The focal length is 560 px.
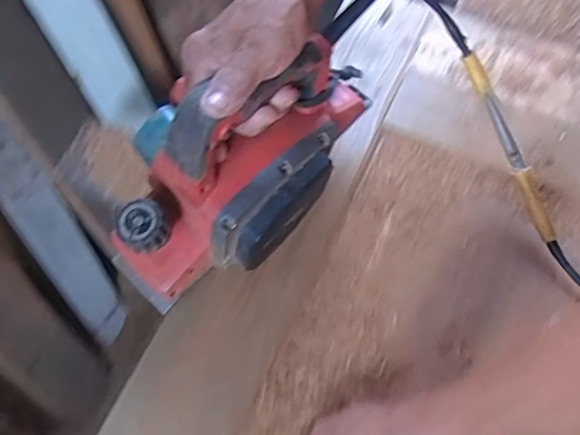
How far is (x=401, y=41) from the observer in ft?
2.14

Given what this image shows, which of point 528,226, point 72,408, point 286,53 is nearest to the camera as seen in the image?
point 286,53

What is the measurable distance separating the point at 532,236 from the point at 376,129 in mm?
192

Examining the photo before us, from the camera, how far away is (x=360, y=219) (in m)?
0.57

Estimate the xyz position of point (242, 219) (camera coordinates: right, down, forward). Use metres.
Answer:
(-0.039, 0.002, 0.461)

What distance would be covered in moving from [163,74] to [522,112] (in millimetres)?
511

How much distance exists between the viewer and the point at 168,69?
0.84m

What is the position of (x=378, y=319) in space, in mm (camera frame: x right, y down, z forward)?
(82, 94, 520)

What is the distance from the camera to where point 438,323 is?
51.9 cm

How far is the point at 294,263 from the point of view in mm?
548

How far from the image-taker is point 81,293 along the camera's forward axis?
0.91 metres

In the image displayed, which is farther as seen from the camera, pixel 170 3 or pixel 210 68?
pixel 170 3

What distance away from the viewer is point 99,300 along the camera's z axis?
941 mm

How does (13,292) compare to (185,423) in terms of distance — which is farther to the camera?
(13,292)

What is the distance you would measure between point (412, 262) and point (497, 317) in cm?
9.2

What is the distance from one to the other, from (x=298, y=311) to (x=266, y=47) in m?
0.26

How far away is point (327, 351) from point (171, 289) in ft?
0.50

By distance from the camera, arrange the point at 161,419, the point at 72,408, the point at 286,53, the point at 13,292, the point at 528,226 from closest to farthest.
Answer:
the point at 286,53 < the point at 161,419 < the point at 528,226 < the point at 13,292 < the point at 72,408

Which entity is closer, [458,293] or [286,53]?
[286,53]

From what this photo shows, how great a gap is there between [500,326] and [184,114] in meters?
0.34

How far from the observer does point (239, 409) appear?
496mm

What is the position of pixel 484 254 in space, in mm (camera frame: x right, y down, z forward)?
(187, 36, 540)

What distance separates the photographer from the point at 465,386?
0.41m
